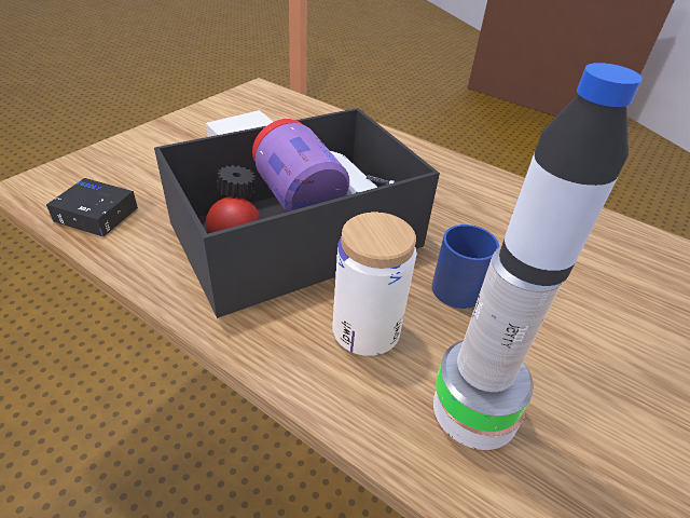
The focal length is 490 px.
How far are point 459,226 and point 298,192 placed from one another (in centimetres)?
20.1

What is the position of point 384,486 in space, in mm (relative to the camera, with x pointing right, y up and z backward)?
(35, -203, -443)

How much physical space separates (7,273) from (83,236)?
123.7cm

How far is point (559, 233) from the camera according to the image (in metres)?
0.319

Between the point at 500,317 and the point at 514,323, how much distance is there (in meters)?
0.011

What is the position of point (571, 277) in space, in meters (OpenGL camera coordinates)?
(0.306, -0.025, -0.666)

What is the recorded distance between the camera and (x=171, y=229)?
2.271 feet

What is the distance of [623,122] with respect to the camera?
0.282m

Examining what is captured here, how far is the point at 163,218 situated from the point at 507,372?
0.517m

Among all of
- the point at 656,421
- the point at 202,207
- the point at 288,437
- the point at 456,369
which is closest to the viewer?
the point at 456,369

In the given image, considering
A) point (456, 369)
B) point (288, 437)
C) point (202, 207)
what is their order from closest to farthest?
point (456, 369), point (202, 207), point (288, 437)

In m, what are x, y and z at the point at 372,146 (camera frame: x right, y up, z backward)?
(0.041, 0.166, -0.730)

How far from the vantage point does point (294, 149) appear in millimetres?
579

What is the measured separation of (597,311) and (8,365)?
148.2 cm

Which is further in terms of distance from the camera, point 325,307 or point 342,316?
point 325,307

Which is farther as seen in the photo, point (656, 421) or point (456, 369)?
point (656, 421)

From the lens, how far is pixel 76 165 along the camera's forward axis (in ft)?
2.618

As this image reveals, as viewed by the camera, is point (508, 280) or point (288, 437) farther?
point (288, 437)

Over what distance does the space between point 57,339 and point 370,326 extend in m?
1.293

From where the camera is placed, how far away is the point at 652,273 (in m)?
0.683

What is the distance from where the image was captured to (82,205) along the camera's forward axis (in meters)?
0.670

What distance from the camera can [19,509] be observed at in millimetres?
1099

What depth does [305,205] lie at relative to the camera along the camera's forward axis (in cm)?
58.7
